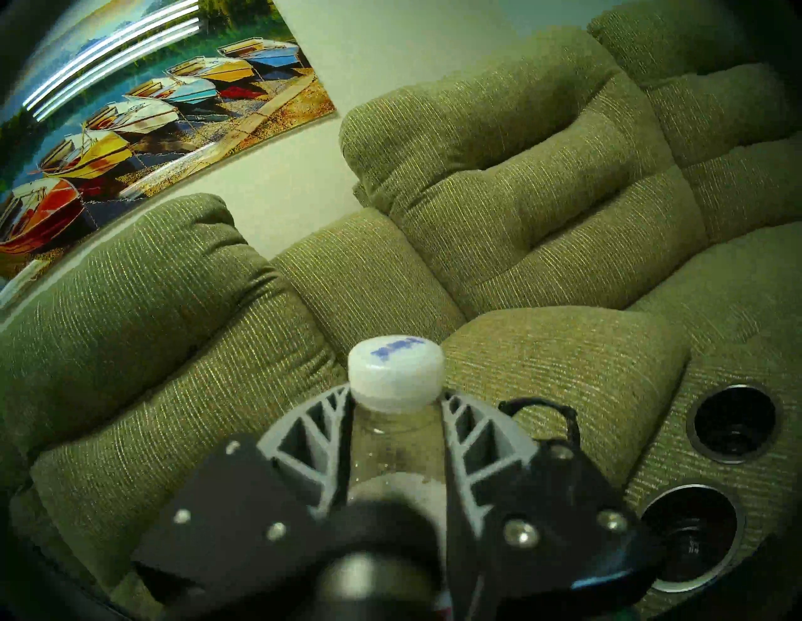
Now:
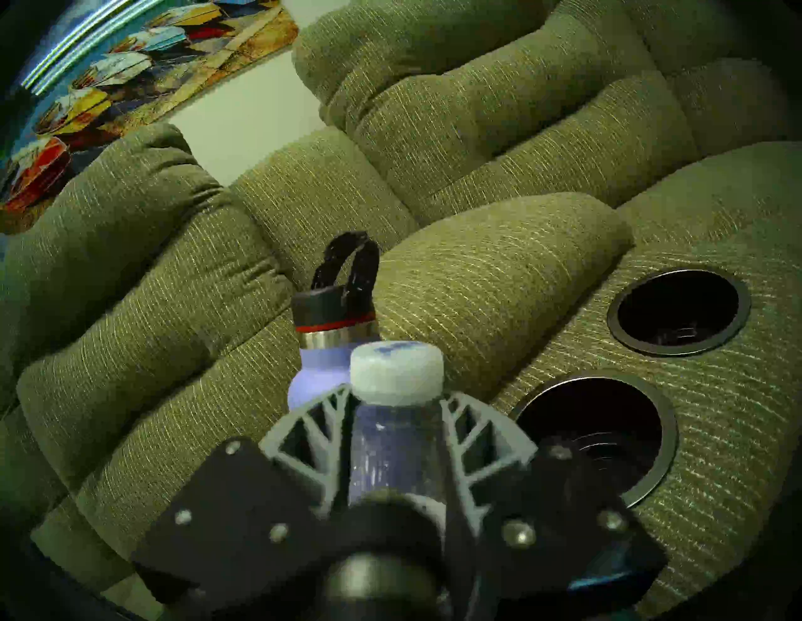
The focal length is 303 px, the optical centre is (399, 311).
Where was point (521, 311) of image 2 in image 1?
[633, 436]
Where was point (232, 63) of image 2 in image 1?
[265, 129]
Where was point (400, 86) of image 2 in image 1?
[452, 181]
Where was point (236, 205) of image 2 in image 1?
[291, 291]
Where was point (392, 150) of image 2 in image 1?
[440, 240]
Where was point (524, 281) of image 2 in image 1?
[633, 408]
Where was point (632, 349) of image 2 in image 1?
[711, 459]
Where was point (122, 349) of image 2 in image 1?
[171, 448]
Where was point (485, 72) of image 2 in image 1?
[529, 171]
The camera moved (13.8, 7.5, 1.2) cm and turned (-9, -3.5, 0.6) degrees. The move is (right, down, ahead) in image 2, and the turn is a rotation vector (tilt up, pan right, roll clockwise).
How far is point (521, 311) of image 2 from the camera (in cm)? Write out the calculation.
In image 1: (633, 436)
Lens distortion: too large to triangulate
Depth: about 24.3 cm
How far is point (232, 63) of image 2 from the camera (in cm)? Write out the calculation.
In image 1: (265, 129)
Lens distortion: too large to triangulate
Depth: about 74.7 cm
